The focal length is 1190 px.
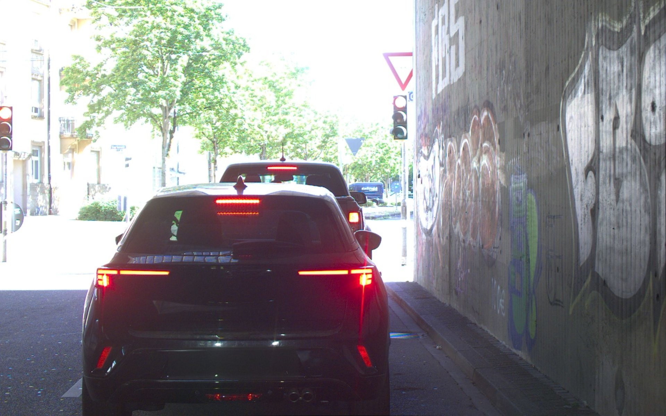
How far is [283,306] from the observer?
21.0 ft

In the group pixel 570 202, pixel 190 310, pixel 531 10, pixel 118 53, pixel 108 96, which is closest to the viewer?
pixel 190 310

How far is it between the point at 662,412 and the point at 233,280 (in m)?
2.36

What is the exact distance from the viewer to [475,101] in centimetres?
1266

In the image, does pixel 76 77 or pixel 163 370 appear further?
pixel 76 77

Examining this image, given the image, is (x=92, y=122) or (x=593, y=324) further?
(x=92, y=122)

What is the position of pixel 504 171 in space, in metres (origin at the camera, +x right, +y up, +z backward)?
(1.59, 0.30, -10.94)

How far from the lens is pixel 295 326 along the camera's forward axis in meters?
6.37

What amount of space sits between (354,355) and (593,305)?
2.00 metres

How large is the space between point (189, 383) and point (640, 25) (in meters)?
3.15

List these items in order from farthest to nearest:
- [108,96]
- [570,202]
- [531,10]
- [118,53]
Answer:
[118,53]
[108,96]
[531,10]
[570,202]

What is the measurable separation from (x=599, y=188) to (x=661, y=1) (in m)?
1.62

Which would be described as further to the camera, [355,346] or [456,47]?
[456,47]

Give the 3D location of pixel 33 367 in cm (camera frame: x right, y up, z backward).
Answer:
(-251, -137, -1003)

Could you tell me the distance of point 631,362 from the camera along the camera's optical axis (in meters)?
6.77

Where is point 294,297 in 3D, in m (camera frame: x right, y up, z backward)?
(-0.20, -0.51, -6.42)

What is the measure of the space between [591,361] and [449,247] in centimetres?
723

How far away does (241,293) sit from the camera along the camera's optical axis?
21.1ft

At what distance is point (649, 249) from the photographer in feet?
21.2

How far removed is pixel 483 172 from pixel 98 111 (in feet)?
165

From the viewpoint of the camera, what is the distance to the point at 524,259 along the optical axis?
9.98m

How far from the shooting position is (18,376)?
9.56 m

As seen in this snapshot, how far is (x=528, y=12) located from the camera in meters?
9.71
